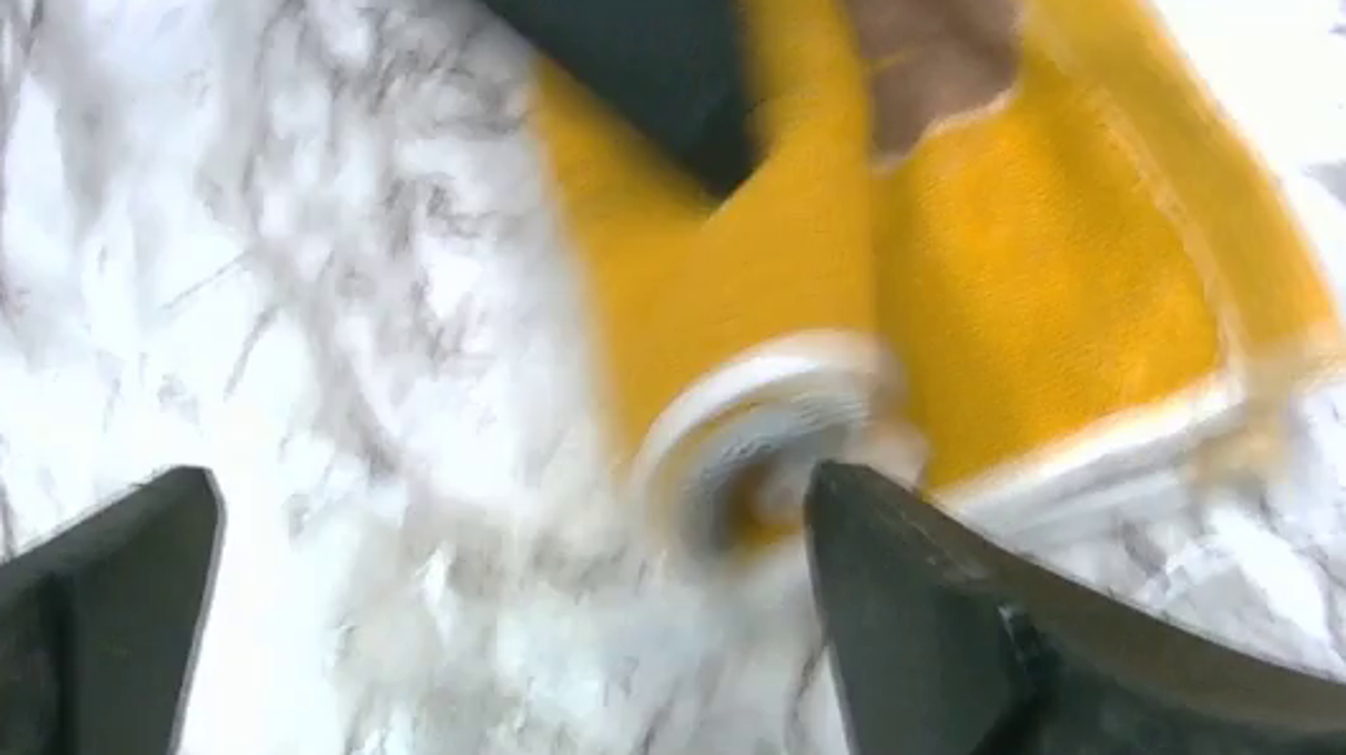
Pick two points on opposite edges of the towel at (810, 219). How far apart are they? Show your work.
Physical span ≈ 10.3 cm
Edge pixels: (587, 288), (1210, 97)
Apparent span = √((1210 − 587)² + (288 − 97)²) = 652 px
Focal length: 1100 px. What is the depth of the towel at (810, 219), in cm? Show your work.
Distance = focal length × physical span / apparent span = 1100 × 10.3 / 652 = 17.4 cm
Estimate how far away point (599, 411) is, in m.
0.225
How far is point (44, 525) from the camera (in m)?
0.270
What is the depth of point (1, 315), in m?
0.295
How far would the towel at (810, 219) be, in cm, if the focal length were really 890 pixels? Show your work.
Distance = focal length × physical span / apparent span = 890 × 10.3 / 652 = 14.1 cm
